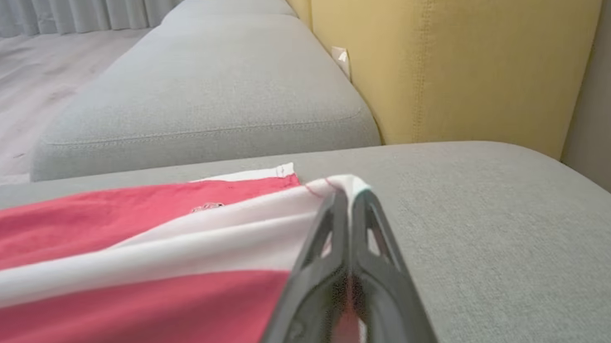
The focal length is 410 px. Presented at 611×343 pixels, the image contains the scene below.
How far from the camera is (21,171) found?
4.309 feet

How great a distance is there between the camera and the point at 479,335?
23.6 cm

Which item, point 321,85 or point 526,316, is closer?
point 526,316

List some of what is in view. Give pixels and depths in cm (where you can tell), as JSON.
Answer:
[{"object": "yellow backrest cushion", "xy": [460, 6], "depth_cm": 54.0}, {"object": "garment", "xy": [62, 287]}]

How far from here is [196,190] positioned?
1.163 feet

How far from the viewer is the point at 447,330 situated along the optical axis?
0.240m

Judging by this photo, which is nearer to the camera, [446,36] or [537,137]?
[446,36]

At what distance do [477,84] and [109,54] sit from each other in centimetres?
270.3

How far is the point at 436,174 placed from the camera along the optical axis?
0.413 meters

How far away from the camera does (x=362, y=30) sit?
0.825 metres

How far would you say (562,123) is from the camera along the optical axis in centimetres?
64.6

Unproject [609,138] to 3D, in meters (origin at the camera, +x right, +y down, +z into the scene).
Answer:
(0.481, -0.052, 0.598)

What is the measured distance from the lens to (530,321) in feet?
0.795

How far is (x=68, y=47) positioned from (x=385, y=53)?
2996 mm

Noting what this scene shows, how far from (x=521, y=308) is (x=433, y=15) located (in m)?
0.433

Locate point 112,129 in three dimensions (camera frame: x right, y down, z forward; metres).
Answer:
(-0.295, -0.064, 0.657)

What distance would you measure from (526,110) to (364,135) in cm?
26.5

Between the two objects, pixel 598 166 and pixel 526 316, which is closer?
pixel 526 316
